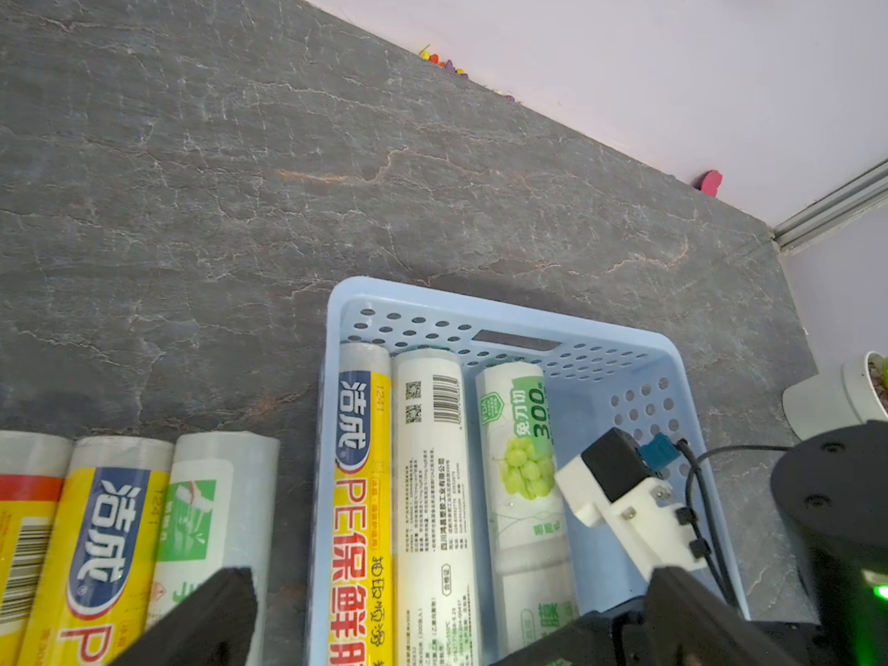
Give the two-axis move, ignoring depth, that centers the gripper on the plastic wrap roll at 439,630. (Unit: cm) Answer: 0.1cm left; 12.5cm down.
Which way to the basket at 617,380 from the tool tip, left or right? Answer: Right.
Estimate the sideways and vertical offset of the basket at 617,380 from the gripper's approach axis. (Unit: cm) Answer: 14.7cm right; 8.8cm down.
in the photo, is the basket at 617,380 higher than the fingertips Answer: Yes.
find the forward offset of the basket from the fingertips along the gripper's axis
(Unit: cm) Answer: 23.9cm.
